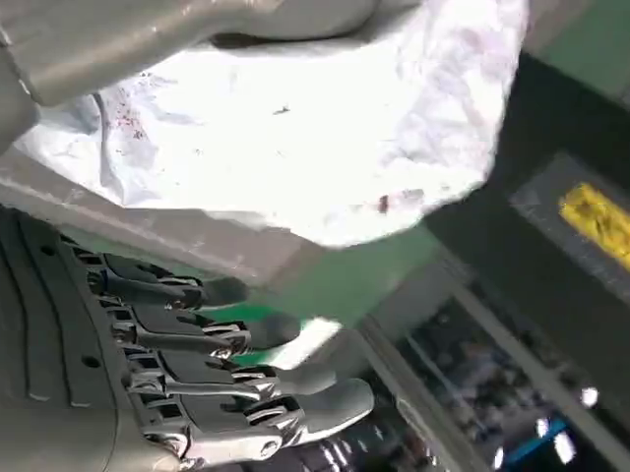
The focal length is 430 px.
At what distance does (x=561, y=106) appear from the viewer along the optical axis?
301 mm

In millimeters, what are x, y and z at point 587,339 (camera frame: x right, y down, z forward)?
(160, 61, 265)

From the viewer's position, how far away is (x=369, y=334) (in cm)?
234.8

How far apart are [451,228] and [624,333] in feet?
0.375

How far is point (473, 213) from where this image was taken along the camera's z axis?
1.009ft

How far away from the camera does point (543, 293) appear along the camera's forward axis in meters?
0.280

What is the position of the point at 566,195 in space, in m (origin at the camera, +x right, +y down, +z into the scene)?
(0.160, -0.026, 0.287)

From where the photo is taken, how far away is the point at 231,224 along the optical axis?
0.284m

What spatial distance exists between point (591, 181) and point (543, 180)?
0.026 metres

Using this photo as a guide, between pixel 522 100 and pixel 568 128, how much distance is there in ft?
0.118

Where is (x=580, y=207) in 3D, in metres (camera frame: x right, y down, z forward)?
(0.165, -0.018, 0.282)

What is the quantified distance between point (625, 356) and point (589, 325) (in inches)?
0.88

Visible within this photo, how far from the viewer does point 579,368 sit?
0.265 meters

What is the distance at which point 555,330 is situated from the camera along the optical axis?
0.273m

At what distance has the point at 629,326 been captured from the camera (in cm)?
25.8

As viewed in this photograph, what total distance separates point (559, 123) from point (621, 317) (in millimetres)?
129

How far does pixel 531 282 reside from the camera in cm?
28.4
